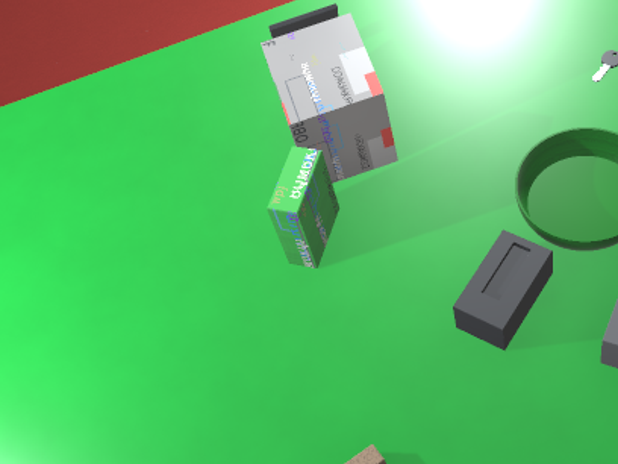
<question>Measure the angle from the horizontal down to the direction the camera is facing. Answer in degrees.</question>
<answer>55</answer>
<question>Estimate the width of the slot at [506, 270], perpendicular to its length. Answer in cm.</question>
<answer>1.7</answer>
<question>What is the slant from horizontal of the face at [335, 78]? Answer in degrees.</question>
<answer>0</answer>
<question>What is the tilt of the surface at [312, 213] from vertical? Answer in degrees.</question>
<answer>0</answer>
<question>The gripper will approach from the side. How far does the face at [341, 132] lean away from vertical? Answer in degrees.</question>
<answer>0</answer>
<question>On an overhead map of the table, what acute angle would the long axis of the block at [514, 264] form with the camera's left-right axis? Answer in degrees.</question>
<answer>56</answer>
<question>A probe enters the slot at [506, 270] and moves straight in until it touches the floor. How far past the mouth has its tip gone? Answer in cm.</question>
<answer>0.6</answer>
